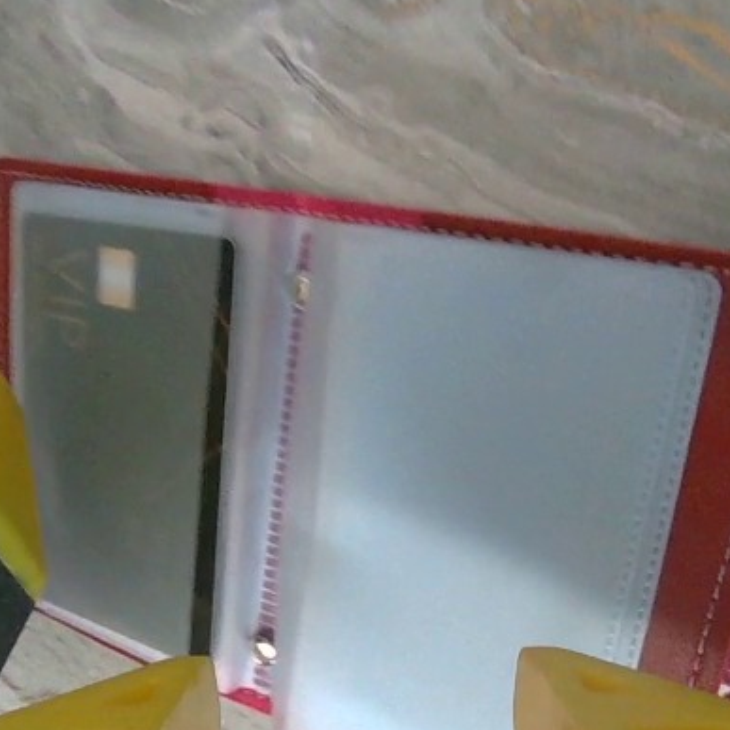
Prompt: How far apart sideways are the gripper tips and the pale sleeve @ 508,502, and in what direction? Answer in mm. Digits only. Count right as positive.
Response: 24

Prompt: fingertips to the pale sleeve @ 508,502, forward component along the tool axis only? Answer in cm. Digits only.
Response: 3.5

